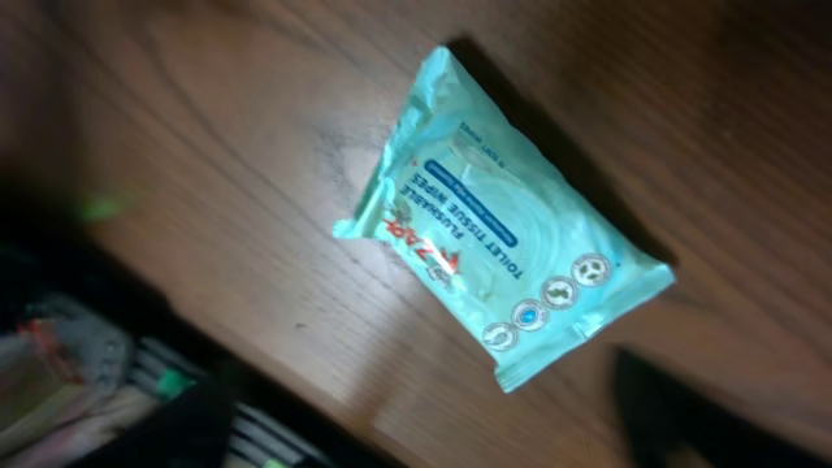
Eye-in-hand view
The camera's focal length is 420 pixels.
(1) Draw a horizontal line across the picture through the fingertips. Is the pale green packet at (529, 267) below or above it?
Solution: above
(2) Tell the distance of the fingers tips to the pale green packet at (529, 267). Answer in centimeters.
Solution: 8.8
